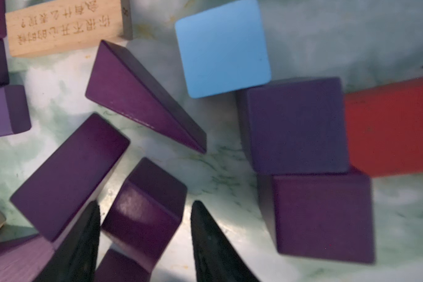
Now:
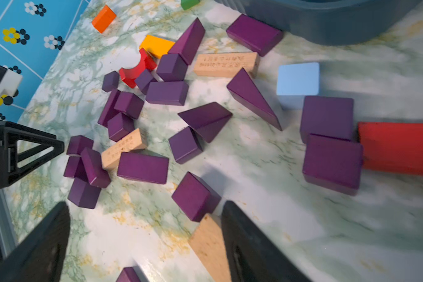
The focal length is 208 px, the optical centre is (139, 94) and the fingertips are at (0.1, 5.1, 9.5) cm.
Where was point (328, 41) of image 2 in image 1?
out of view
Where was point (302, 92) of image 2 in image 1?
[240, 83]
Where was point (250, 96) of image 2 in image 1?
[143, 114]
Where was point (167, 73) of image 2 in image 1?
out of view
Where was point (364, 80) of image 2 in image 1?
[310, 0]
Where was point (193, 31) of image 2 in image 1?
out of view
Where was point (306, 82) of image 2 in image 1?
[245, 59]
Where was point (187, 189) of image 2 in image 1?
out of view
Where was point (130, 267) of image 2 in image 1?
out of view
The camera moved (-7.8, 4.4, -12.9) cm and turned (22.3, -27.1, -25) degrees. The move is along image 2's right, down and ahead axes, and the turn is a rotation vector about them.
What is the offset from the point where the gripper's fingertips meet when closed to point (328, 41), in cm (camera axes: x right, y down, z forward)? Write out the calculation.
Same point in image 1: out of view, so can't triangulate
Estimated depth: about 19.1 cm
Right of the camera: about 17.5 cm
Down from the camera: about -4.6 cm
From the fingertips = (right, down, depth) - fingertips = (17.5, -4.6, 19.1) - (0.1, 5.1, 9.5) = (17.4, -9.7, 9.6) cm
Between the fingers? no
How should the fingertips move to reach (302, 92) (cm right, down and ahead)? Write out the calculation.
Same point in image 1: (240, 83)
Lens distortion: small
Without the rotation = (240, 83) rotated by (-22.3, 27.1, 25) degrees = (410, 292)
Shift in y = 292 - 92 = 200 px
Pixels from centre = 292 - 94 = 198 px
Depth = (focal length * move down - pixels from centre * move ahead) / shift = (208 * 4.4 - 198 * (-12.9)) / 200 = (915.2 - (-2554.2)) / 200 = 3469.4 / 200 = 17.3 cm
Right of the camera = (x - centre x) * depth / focal length = (302 - 139) * 17.3 / 208 = 13.6 cm
Down from the camera = (y - centre y) * depth / focal length = (92 - 94) * 17.3 / 208 = -0.2 cm
From the fingertips = (right, down, depth) - fingertips = (13.6, -0.2, 17.3) - (0.1, 5.1, 9.5) = (13.5, -5.3, 7.8) cm
Between the fingers? no
